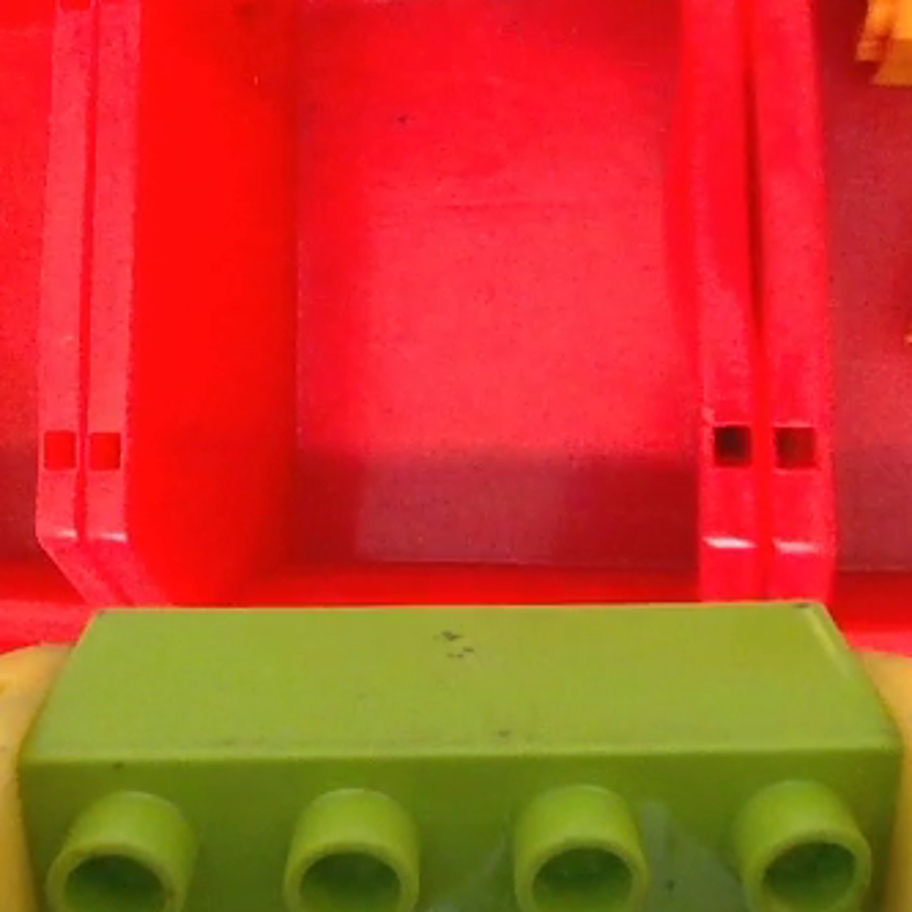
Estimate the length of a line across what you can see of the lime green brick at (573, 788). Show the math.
Actual size ~ 5.9 cm
Opposite edges: (20, 788), (899, 788)
Size in the image = 899 - 20 = 879 px
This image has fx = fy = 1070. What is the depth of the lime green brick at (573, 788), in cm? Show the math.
Distance = focal length * actual size / size in the image = 1070 * 5.9 / 879 = 7.2 cm
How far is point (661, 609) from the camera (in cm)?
8.1
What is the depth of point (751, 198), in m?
0.18
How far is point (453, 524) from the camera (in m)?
0.26
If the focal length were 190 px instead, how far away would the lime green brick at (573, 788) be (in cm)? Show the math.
Distance = focal length * actual size / size in the image = 190 * 5.9 / 879 = 1.3 cm
